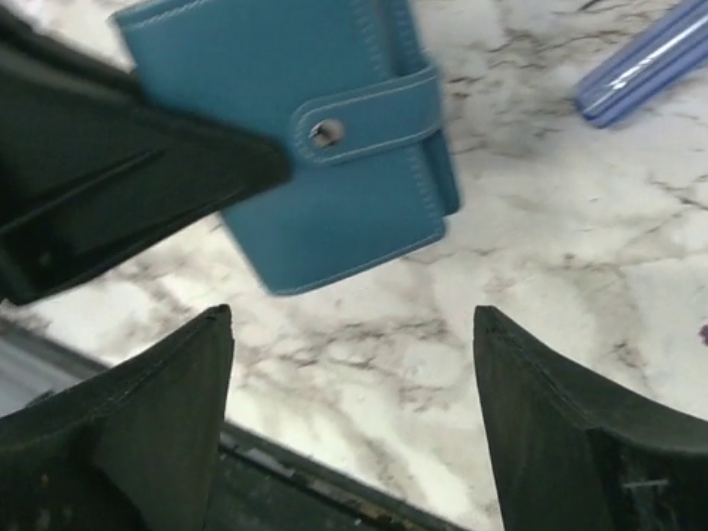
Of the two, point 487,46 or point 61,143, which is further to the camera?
point 487,46

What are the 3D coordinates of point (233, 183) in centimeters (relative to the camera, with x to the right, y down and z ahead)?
(-3.6, -2.5, 17.5)

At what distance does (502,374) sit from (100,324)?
46.2cm

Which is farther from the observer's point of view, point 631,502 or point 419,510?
point 419,510

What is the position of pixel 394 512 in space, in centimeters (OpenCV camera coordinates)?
(2.4, 14.8, 35.1)

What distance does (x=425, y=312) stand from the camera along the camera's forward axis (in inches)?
11.71

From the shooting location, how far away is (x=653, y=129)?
213 millimetres

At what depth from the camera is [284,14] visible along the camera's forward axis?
0.504ft

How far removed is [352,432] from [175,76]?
24.9 centimetres

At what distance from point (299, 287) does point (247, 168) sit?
4.9cm

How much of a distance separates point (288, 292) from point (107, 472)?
0.13 m

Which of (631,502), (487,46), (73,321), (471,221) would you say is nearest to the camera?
(631,502)

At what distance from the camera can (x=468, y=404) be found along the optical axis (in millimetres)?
296

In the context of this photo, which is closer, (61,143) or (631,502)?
(631,502)

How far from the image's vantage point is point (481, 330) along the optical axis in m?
0.14

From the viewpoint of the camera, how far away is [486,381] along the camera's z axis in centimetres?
12.9

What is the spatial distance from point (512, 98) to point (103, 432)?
213mm

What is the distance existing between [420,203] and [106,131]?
0.316 feet

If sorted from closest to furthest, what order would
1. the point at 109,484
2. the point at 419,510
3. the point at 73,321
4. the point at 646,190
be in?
the point at 109,484 → the point at 646,190 → the point at 419,510 → the point at 73,321

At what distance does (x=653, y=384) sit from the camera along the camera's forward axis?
237 mm

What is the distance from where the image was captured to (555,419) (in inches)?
3.10

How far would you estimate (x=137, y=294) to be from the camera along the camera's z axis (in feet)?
1.50

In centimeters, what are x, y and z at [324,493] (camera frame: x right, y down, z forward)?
(-1.9, 15.0, 38.9)
